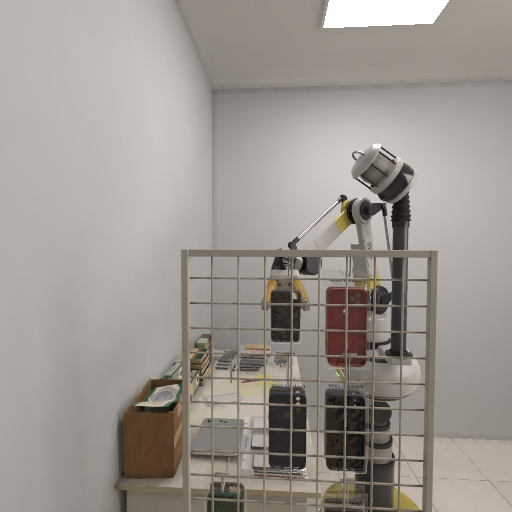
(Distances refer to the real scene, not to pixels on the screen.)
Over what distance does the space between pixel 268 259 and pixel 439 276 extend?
1.260m

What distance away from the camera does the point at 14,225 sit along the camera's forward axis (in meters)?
0.593

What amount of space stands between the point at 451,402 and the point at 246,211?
82.12 inches

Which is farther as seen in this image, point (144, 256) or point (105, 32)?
point (144, 256)

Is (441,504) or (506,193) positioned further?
(506,193)

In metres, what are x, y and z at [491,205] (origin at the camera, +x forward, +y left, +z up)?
(2.267, -1.697, 0.364)

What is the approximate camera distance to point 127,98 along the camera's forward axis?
1.038 m

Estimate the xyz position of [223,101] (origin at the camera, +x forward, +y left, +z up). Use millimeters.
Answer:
(2367, 245, 1163)

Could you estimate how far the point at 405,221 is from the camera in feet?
3.613

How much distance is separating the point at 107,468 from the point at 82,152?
0.897 m

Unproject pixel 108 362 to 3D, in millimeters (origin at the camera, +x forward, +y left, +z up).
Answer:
(928, 435, -314)

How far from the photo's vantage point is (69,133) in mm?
749

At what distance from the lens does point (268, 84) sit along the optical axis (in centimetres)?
229.6

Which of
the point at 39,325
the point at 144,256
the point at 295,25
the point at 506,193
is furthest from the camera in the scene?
the point at 506,193

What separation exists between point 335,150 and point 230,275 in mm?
1218

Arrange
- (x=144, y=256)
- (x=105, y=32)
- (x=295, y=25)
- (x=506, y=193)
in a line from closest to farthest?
(x=105, y=32), (x=144, y=256), (x=295, y=25), (x=506, y=193)

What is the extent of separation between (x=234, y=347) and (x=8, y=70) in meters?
2.144

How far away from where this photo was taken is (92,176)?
33.20 inches

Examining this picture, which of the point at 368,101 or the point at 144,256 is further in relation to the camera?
the point at 368,101

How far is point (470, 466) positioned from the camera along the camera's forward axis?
203.5 centimetres

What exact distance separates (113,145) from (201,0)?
106.5cm

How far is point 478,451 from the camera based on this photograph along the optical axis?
7.168 ft

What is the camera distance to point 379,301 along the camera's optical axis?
1269 millimetres
